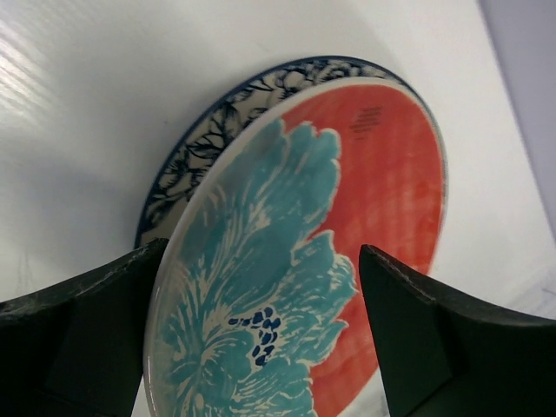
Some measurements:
1. How far away does the spot at pixel x=365, y=18 sit from the point where this was shot (centimeters)?
approx. 19.4cm
2. Tell me the distance from the viewpoint to the spot at pixel x=293, y=117. Use centimeters.
approx. 15.0cm
3. Depth-wise, how much farther is the spot at pixel x=213, y=146 than the spot at pixel x=96, y=387 (centimeters)?
approx. 6.7cm
4. Estimate how far from the lens the spot at pixel x=302, y=93 is. Use centimeters.
approx. 15.5cm
5. Depth to the spot at pixel x=249, y=314, please. Use centimeters.
approx. 17.3cm
6. Any idea how far the spot at pixel x=249, y=314 is from the spot at pixel x=293, y=117 (centimeters)?
approx. 9.8cm
7. For the log: distance between the spot at pixel x=96, y=387 and the spot at pixel x=213, y=146 (centimeters)?
approx. 10.4cm
